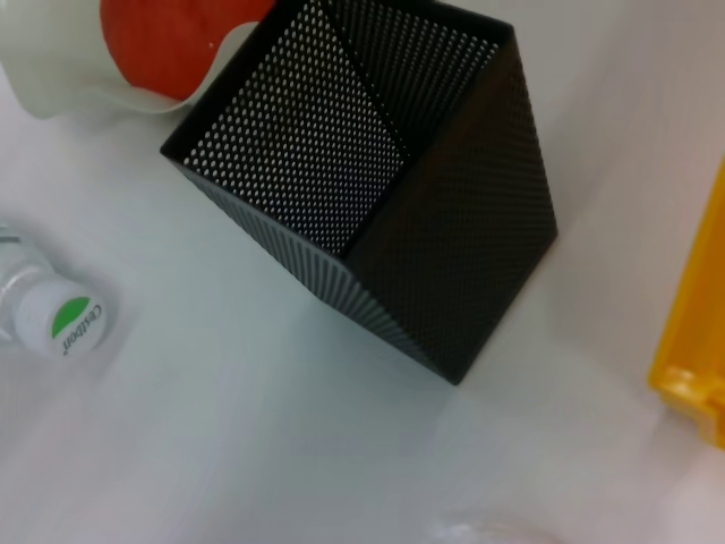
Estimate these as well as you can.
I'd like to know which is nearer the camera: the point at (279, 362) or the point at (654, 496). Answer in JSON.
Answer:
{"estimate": "point at (654, 496)"}
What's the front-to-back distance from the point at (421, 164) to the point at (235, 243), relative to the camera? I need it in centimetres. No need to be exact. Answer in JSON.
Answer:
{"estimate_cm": 14}
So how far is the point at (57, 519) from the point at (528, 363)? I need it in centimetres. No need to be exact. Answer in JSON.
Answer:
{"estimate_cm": 20}
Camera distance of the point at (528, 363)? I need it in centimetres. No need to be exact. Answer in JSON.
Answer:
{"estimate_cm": 24}
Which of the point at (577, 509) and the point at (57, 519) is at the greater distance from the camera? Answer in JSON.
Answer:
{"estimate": "point at (57, 519)"}
